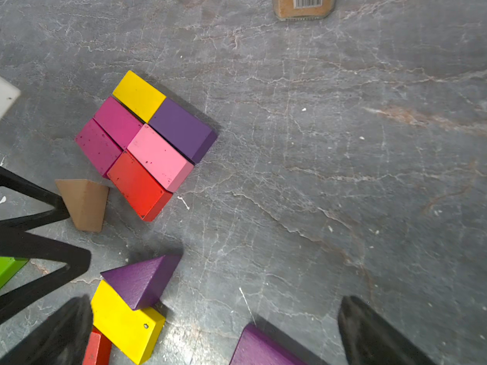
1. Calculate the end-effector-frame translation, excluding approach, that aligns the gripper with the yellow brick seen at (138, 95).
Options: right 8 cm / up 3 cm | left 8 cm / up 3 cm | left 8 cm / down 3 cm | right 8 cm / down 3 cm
left 8 cm / up 3 cm
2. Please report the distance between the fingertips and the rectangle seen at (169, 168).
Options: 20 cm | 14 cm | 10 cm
14 cm
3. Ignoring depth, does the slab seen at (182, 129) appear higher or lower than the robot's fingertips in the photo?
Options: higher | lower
higher
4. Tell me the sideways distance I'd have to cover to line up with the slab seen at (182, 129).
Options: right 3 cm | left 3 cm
left 3 cm
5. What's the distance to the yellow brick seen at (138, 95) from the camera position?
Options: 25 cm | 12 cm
25 cm
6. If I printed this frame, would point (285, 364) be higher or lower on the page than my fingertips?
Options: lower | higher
lower
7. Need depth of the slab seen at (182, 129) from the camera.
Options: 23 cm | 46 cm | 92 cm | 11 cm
23 cm
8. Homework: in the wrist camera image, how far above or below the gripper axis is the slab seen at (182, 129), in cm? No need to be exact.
up 1 cm
